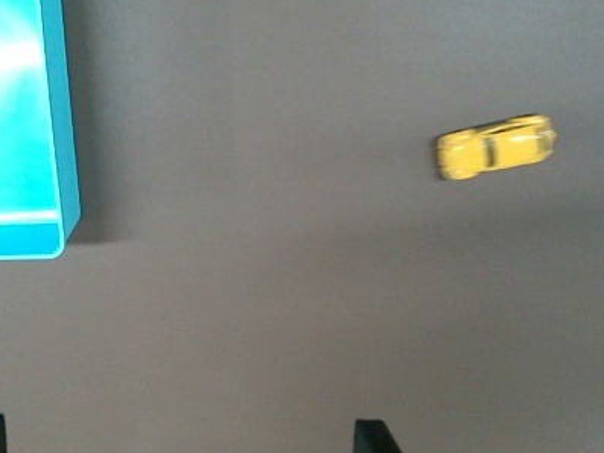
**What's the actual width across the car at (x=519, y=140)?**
Approximately 4.6 cm

